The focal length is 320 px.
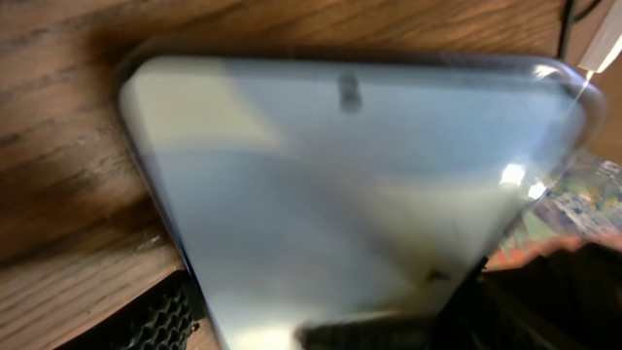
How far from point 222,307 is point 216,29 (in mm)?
76

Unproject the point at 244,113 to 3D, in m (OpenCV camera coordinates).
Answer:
(-0.014, -0.013, 0.068)

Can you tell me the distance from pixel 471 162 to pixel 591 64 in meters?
0.464

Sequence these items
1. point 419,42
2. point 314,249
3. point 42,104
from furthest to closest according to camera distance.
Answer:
point 419,42, point 314,249, point 42,104

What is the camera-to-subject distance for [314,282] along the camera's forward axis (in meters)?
0.088

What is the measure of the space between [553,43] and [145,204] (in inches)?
13.23

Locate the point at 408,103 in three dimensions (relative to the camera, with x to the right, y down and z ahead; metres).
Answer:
(0.020, -0.015, 0.065)

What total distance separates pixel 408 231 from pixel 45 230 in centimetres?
8.8

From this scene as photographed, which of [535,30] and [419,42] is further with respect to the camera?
[535,30]

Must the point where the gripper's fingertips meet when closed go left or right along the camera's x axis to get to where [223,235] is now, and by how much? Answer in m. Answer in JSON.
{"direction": "left", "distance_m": 0.022}

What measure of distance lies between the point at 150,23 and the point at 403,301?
0.095 meters

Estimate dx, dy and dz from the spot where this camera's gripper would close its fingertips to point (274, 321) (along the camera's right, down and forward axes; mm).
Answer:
(-10, 10, 0)

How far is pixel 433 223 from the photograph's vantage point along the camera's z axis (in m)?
0.078

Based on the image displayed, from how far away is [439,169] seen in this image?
0.236 feet

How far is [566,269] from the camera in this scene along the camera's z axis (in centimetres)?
10.6

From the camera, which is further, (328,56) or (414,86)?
(328,56)

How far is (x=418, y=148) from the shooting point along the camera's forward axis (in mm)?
69

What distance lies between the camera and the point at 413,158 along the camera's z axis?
0.231ft

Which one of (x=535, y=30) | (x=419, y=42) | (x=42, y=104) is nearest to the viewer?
(x=42, y=104)

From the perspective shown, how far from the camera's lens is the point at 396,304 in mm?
92

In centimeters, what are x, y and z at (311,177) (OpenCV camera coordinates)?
(0.0, 0.0, 7.3)

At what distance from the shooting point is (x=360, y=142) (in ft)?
0.225

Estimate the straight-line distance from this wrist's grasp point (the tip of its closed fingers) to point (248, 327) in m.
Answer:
0.022

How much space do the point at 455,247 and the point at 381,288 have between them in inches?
0.91

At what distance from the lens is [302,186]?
7.4 cm

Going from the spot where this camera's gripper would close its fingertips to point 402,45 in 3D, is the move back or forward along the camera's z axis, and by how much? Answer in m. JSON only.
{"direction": "forward", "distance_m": 0.032}

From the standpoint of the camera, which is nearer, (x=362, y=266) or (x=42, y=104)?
(x=42, y=104)
